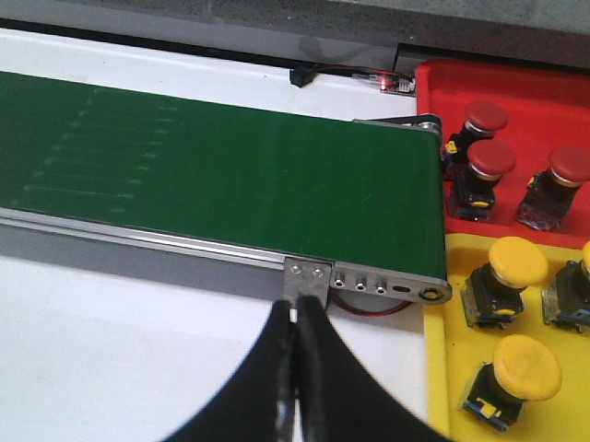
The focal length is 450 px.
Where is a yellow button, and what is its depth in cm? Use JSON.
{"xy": [527, 370], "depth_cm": 25.7}
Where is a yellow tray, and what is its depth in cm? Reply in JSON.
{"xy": [457, 347], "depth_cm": 34.1}
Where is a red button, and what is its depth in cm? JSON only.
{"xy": [489, 115], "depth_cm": 40.1}
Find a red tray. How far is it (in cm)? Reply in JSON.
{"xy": [546, 103], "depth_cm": 53.1}
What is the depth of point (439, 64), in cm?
52.4
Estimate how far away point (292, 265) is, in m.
0.313
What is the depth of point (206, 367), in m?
0.330
